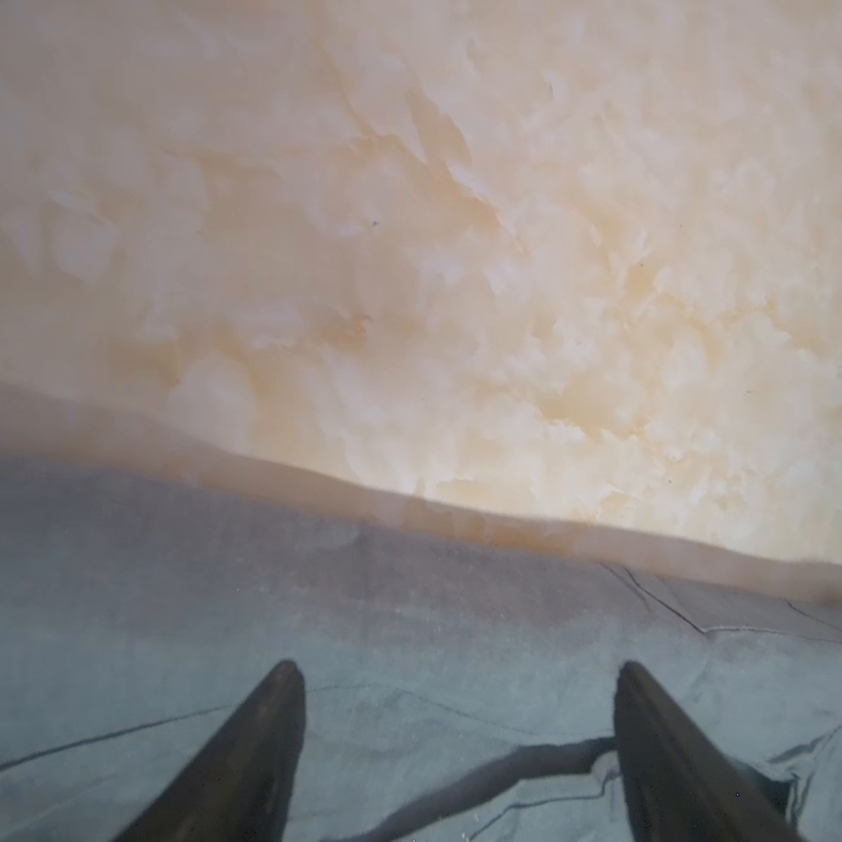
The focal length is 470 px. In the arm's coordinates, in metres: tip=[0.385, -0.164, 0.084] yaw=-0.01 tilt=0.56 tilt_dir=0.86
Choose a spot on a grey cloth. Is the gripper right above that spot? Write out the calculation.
Grey cloth: pixel (45, 618)
Where the gripper would land: (389, 600)
Offset right in the image ~ -0.082 m
Offset up in the image ~ 0.006 m (measured in the arm's xy plane; from this camera angle, the point appears below the landing spot)
Image right, in the arm's axes = (cos(yaw), sin(yaw)) = (cos(-0.01), sin(-0.01)) = (1.000, -0.010)
Image up, in the arm's axes = (-sin(yaw), cos(yaw)) = (0.010, 1.000)
Move = offset right * image right + offset up * image up = -0.082 * (1.000, -0.010) + 0.006 * (0.010, 1.000) = (-0.082, 0.007) m
Target = tip + move = (0.385, -0.164) + (-0.082, 0.007) = (0.303, -0.157) m
Length of the move = sqrt((-0.082)**2 + 0.007**2) = 0.082 m
Lined up (within 0.02 m)? 0.082 >= 0.02, so no
